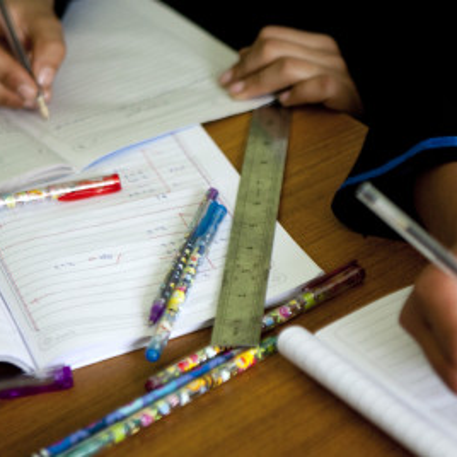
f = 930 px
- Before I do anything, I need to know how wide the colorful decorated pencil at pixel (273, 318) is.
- 9 mm.
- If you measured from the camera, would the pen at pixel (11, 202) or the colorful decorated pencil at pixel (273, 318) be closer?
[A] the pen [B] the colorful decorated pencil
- B
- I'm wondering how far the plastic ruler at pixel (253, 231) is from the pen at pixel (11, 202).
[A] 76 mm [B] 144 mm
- B
